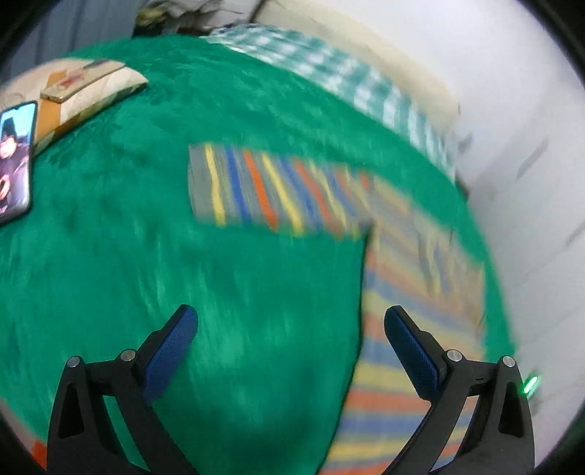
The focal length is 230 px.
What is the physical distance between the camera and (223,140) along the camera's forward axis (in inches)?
11.43

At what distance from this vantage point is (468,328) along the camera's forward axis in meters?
0.34

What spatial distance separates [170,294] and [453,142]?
7.133 feet

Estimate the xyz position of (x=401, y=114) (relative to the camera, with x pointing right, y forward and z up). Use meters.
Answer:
(0.670, 1.043, 0.750)

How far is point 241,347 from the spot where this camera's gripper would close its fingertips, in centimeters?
7.3

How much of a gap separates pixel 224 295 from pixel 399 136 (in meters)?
1.12

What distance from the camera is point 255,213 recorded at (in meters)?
0.24

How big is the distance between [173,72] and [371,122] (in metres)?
0.76

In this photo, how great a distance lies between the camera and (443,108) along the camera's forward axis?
113.6cm

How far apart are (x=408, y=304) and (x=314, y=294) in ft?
0.52

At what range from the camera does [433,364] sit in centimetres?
5.7

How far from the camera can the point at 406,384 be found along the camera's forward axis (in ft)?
0.68

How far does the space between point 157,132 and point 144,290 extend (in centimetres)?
22.3

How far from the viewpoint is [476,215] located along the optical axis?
4.505ft

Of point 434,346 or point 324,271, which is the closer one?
point 434,346

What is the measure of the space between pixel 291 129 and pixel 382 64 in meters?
1.33

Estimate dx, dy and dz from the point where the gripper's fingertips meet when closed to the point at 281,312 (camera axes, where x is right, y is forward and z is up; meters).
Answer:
(-0.005, 0.070, -0.030)

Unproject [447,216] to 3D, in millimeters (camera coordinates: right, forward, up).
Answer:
(523, 596, 86)

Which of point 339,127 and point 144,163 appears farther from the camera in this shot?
point 339,127

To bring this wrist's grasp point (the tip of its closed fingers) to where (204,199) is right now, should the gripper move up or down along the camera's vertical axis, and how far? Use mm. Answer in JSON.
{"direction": "up", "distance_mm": 80}

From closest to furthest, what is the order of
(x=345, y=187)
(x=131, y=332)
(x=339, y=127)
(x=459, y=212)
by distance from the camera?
(x=131, y=332) < (x=345, y=187) < (x=339, y=127) < (x=459, y=212)

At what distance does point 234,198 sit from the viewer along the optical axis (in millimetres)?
238

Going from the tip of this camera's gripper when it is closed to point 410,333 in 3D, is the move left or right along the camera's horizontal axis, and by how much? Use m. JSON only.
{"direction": "right", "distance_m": 0.050}

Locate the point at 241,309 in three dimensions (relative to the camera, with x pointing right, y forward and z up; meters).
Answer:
(-0.040, 0.185, -0.058)

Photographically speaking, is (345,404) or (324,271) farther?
(324,271)

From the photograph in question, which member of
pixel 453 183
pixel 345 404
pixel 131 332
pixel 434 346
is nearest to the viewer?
pixel 434 346

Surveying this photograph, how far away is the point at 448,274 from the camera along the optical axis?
1.307 feet
